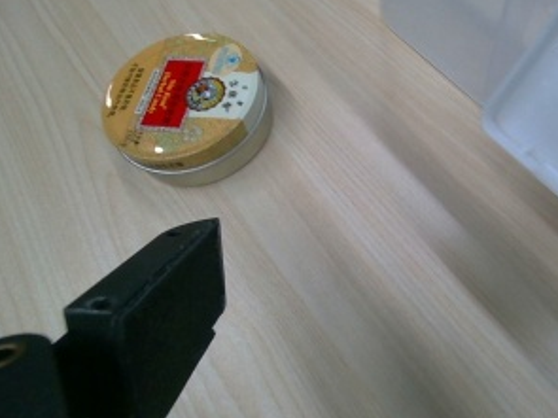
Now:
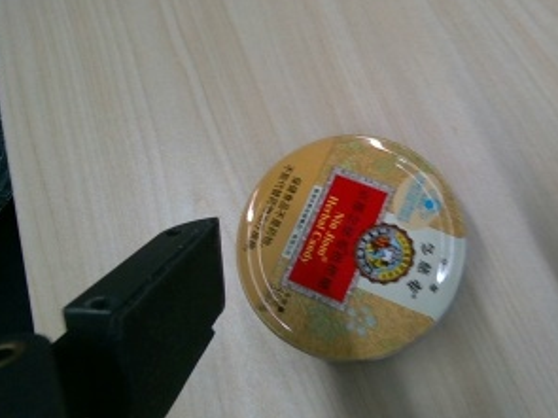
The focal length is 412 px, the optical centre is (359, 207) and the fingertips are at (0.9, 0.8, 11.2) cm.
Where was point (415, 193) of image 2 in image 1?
[222, 57]
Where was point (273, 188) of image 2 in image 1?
[124, 78]
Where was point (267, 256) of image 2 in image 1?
[124, 116]
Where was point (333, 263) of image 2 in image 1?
[171, 108]
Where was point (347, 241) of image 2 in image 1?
[179, 94]
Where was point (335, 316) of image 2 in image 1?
[175, 136]
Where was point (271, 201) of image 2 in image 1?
[124, 85]
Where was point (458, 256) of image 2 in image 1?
[253, 81]
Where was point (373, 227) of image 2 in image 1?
[196, 82]
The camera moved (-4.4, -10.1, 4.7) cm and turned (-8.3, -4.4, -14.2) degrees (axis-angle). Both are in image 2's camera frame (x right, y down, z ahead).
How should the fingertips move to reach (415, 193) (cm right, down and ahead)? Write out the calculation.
Match in image 1: (222, 57)
Lens distortion: small
Corrected for the turn = (222, 57) rotated by (8.3, 4.4, 14.2) degrees = (298, -38)
Shift in y = -38 − 193 = -231 px
Pixels from centre = -38 − 207 = -245 px
Depth = (focal length × move down − pixels from centre × move ahead) ÷ shift = (412 × (-10.1) − (-245) × 4.7) ÷ (-231) = (-4161.2 − (-1151.5)) ÷ (-231) = -3009.7 ÷ (-231) = 13.0 cm
Right of the camera = (x − centre x) × depth ÷ focal length = (415 − 359) × 13.0 ÷ 412 = 1.8 cm
Down from the camera = (y − centre y) × depth ÷ focal length = (193 − 207) × 13.0 ÷ 412 = -0.4 cm
From the fingertips = (right, down, depth) − fingertips = (1.8, -0.4, 13.0) − (0.9, 0.8, 11.2) = (0.9, -1.2, 1.8) cm
Between the fingers? no
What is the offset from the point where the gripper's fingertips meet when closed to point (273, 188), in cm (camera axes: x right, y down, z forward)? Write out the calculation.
Match in image 1: (124, 78)
Lens distortion: small
Corrected for the turn = (124, 78) rotated by (8.3, 4.4, 14.2) degrees = (197, -37)
Shift in y = -37 − 188 = -225 px
Pixels from centre = -37 − 207 = -244 px
Depth = (focal length × move down − pixels from centre × move ahead) ÷ shift = (412 × (-10.1) − (-244) × 4.7) ÷ (-225) = (-4161.2 − (-1146.8)) ÷ (-225) = -3014.4 ÷ (-225) = 13.4 cm
Right of the camera = (x − centre x) × depth ÷ focal length = (273 − 359) × 13.4 ÷ 412 = -2.8 cm
Down from the camera = (y − centre y) × depth ÷ focal length = (188 − 207) × 13.4 ÷ 412 = -0.6 cm
From the fingertips = (right, down, depth) − fingertips = (-2.8, -0.6, 13.4) − (0.9, 0.8, 11.2) = (-3.7, -1.4, 2.2) cm
Between the fingers? no
